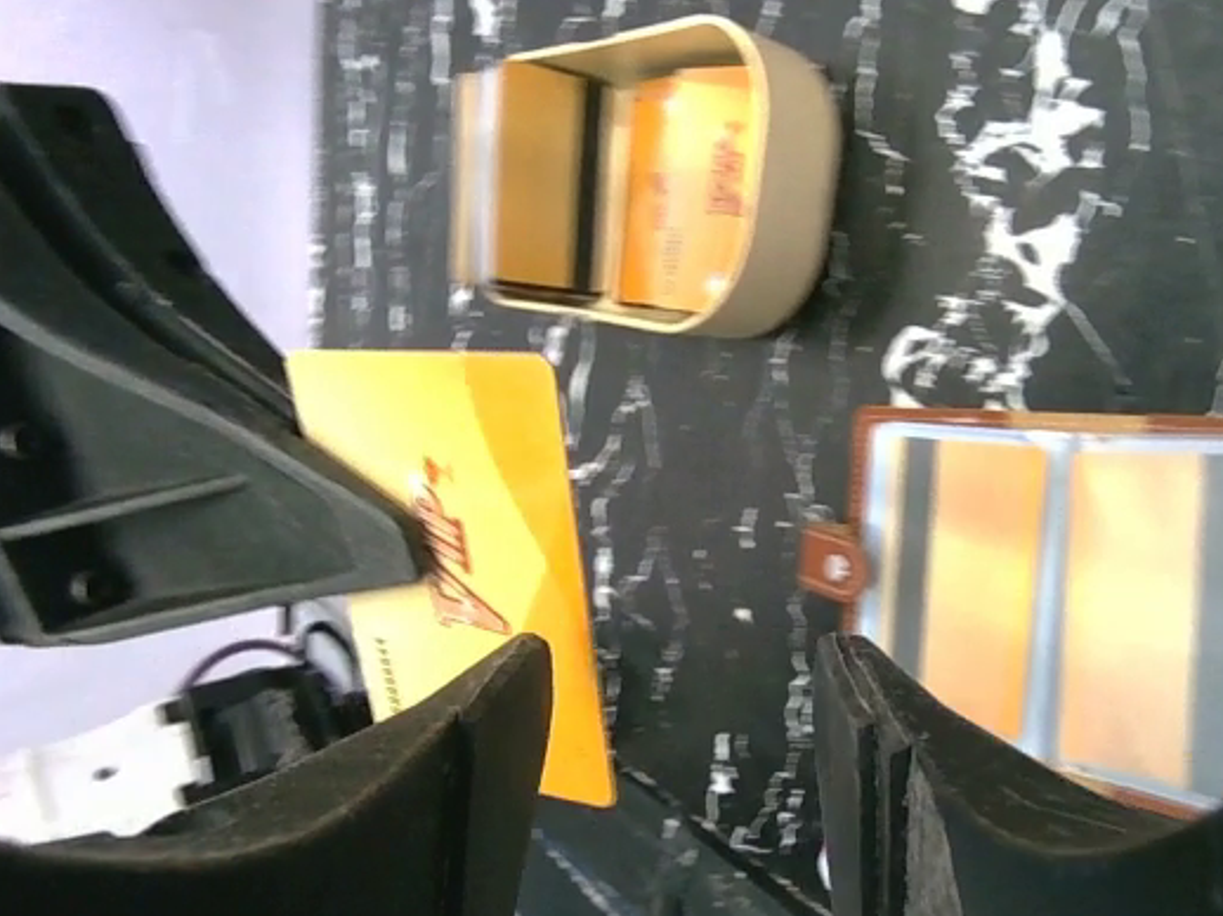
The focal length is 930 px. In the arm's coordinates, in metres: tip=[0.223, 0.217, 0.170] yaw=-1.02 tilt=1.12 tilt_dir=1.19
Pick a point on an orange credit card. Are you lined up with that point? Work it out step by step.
Orange credit card: at (473, 560)
Spot straight below the gripper: (1116, 586)
Offset right in the image ≈ -0.032 m
Offset up in the image ≈ 0.013 m
Image right, in the arm's axes = (cos(yaw), sin(yaw)) = (cos(-1.02), sin(-1.02)) = (0.523, -0.852)
Image up, in the arm's axes = (-sin(yaw), cos(yaw)) = (0.852, 0.523)
Move = offset right × image right + offset up × image up = -0.032 × (0.523, -0.852) + 0.013 × (0.852, 0.523) = (-0.006, 0.034) m
Goal = tip + move = (0.223, 0.217) + (-0.006, 0.034) = (0.217, 0.251) m
Distance to move = √((-0.006)² + 0.034²) = 0.035 m
Lined up (within 0.02 m)? 0.035 ≥ 0.02, so no
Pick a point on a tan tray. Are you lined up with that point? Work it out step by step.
Tan tray: at (806, 182)
Spot straight below the gripper: (1116, 586)
Offset right in the image ≈ -0.098 m
Offset up in the image ≈ 0.123 m
Image right, in the arm's axes = (cos(yaw), sin(yaw)) = (cos(-1.02), sin(-1.02)) = (0.523, -0.852)
Image up, in the arm's axes = (-sin(yaw), cos(yaw)) = (0.852, 0.523)
Move = offset right × image right + offset up × image up = -0.098 × (0.523, -0.852) + 0.123 × (0.852, 0.523) = (0.054, 0.148) m
Goal = tip + move = (0.223, 0.217) + (0.054, 0.148) = (0.277, 0.365) m
Distance to move = √(0.054² + 0.148²) = 0.158 m
Lined up (within 0.02 m)? 0.158 ≥ 0.02, so no
